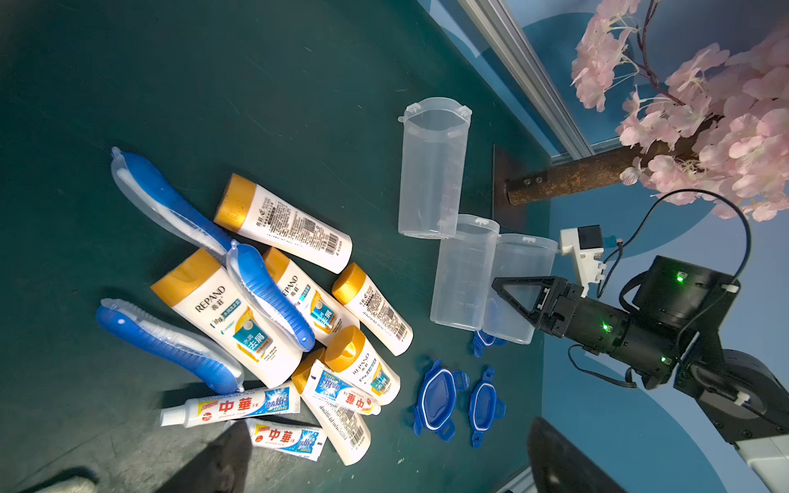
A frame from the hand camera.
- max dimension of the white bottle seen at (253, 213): 117 millimetres.
